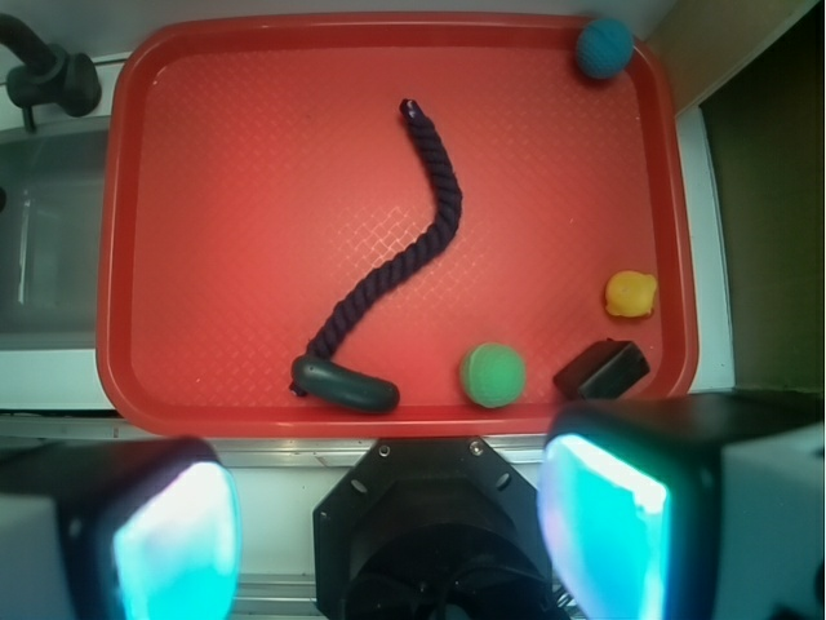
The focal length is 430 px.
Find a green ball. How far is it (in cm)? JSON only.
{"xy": [492, 373], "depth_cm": 26.6}
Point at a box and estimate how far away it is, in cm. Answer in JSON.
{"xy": [602, 371], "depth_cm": 24.6}
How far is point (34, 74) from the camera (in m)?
0.267
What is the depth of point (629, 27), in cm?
30.2
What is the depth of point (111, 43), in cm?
30.2
